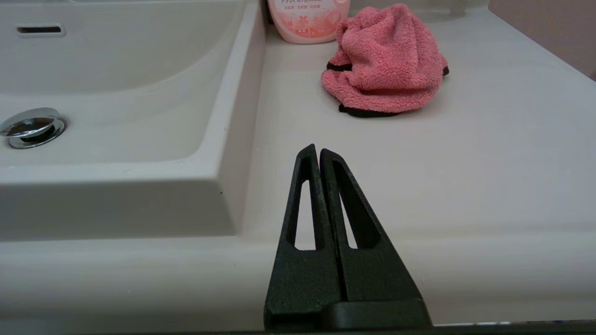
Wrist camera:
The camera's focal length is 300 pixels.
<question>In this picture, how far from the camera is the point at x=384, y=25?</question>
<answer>0.294 m</answer>
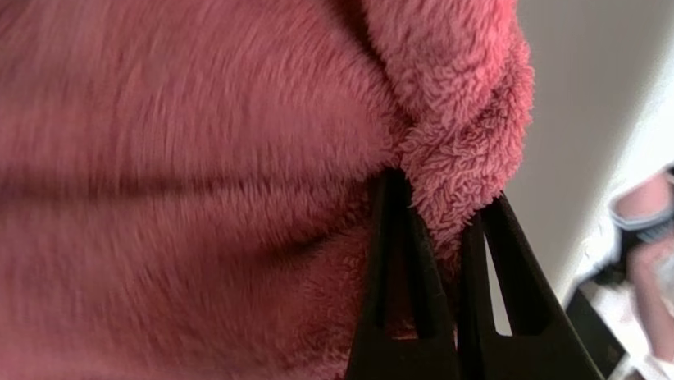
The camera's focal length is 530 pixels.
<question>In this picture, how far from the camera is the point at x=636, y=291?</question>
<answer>1.152 m</answer>
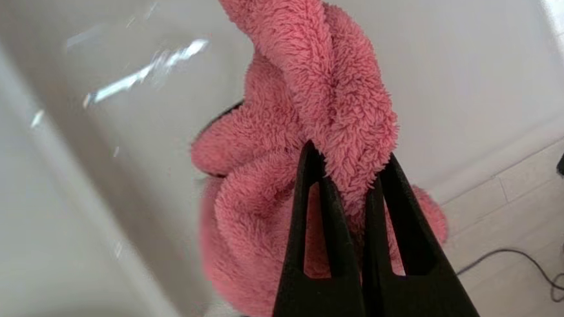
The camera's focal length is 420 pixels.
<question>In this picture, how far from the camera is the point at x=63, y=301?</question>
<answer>0.401 m</answer>
